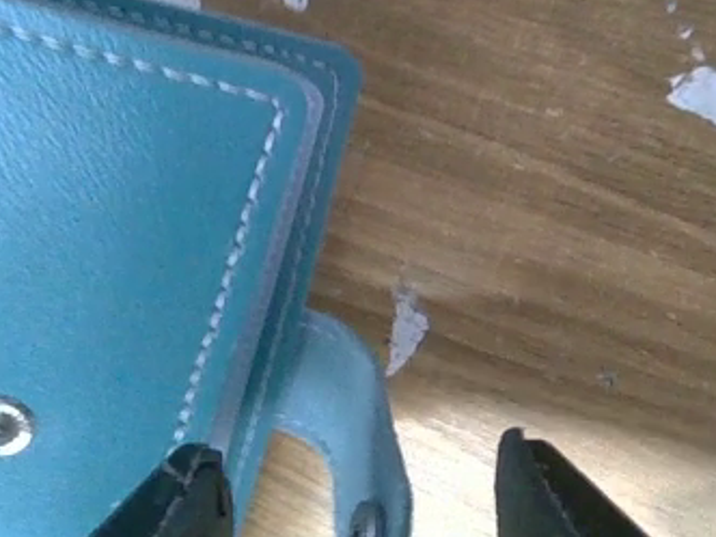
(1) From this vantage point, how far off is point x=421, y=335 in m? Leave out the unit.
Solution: 0.140
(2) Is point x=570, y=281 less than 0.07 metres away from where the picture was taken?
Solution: no
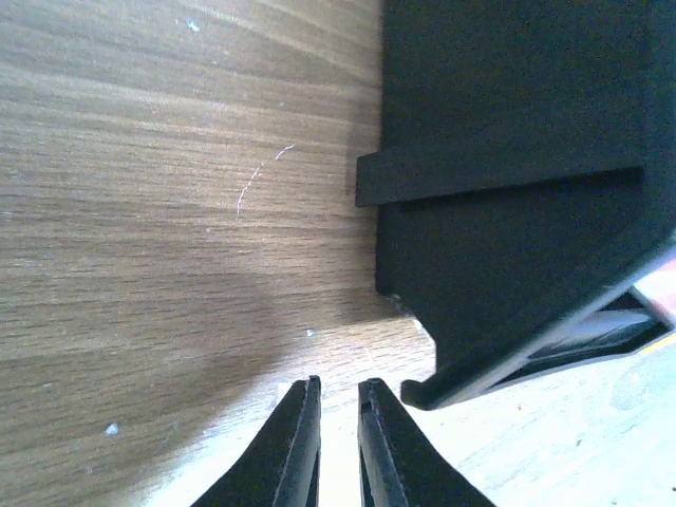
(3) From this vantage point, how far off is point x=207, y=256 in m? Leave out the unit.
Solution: 0.097
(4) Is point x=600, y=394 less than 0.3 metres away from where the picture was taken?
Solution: yes
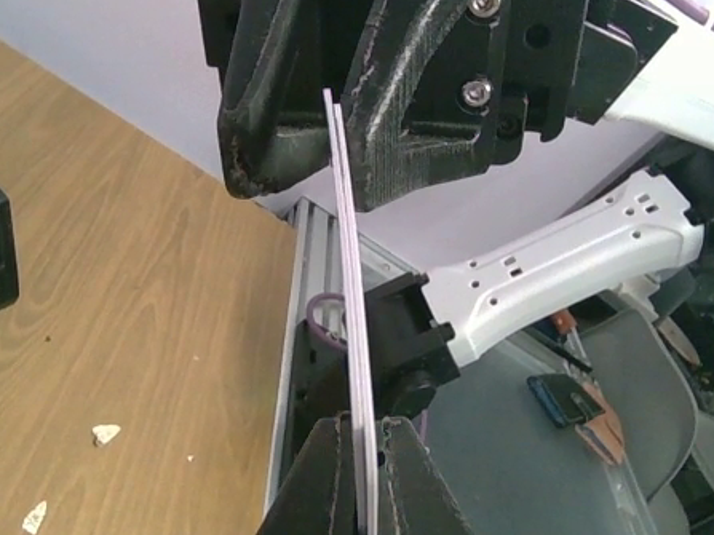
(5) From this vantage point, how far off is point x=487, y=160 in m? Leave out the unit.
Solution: 0.152
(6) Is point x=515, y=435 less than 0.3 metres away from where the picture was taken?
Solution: no
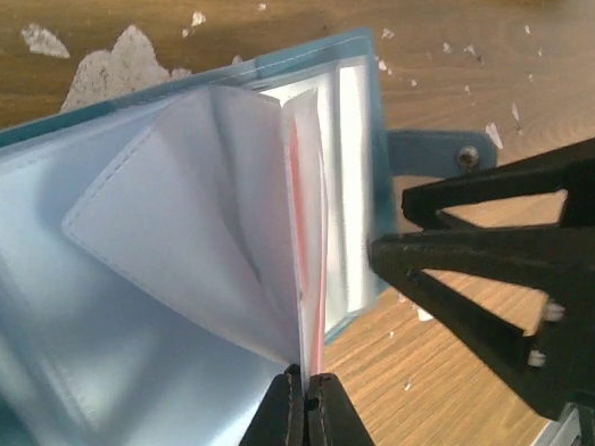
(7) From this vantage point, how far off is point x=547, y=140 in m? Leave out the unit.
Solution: 0.318
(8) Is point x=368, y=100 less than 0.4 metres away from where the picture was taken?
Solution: yes
